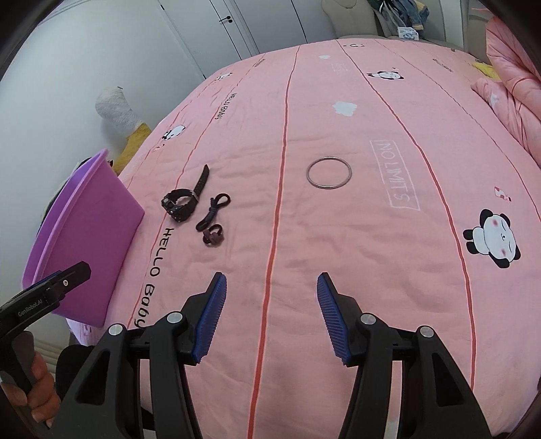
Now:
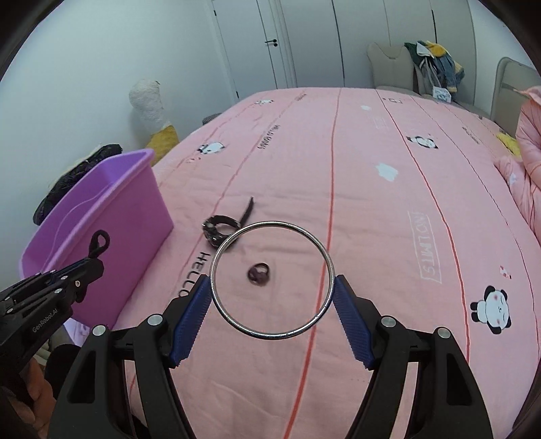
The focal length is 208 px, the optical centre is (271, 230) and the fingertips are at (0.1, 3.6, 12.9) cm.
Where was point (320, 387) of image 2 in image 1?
[281, 347]
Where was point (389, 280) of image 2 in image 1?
[353, 214]
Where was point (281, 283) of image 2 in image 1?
[235, 239]
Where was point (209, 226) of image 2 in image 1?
[165, 201]
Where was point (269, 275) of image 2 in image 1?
[223, 234]
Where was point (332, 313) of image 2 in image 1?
[287, 261]
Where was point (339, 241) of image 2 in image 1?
[294, 184]
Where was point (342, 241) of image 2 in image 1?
[297, 183]
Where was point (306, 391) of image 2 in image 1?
[267, 352]
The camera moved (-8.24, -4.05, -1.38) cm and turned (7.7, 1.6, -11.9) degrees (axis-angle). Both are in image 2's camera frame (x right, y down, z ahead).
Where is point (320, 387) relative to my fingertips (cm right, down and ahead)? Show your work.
Same point in image 1: (281, 347)
Lens distortion: too large to triangulate
Estimated depth ~ 19.5 cm
Right of the camera ~ 5.9 cm
Down from the camera ~ 19.2 cm
Offset = (right, down, depth) - fingertips = (5.9, 19.2, 19.5) - (0.1, 3.6, 12.9) = (5.8, 15.6, 6.6) cm
If I closed now, would that point be between the fingertips? no
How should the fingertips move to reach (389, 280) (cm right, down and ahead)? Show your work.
Same point in image 1: (353, 214)
Lens distortion: too large to triangulate
Estimated depth ~ 27.5 cm
Right of the camera ~ 18.0 cm
Down from the camera ~ 7.6 cm
Offset = (right, down, depth) - fingertips = (18.0, 7.6, 27.5) - (0.1, 3.6, 12.9) = (17.9, 4.0, 14.6) cm
If I closed now, would that point be between the fingertips? no
